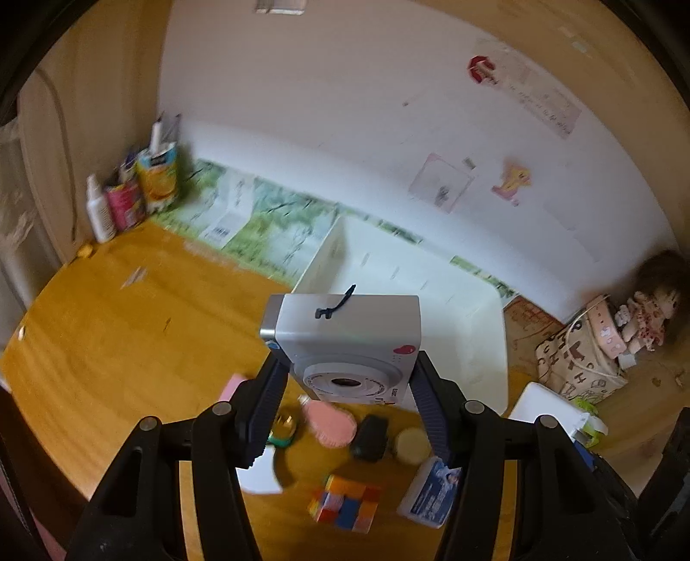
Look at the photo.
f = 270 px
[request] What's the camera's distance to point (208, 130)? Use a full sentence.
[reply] Point (208, 130) lies at roughly 36.2 cm from the camera.
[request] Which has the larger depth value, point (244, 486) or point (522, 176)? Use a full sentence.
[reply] For point (244, 486) versus point (522, 176), the deeper object is point (522, 176).
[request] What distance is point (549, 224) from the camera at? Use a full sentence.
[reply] From the lens, point (549, 224) is about 31.5 cm away.
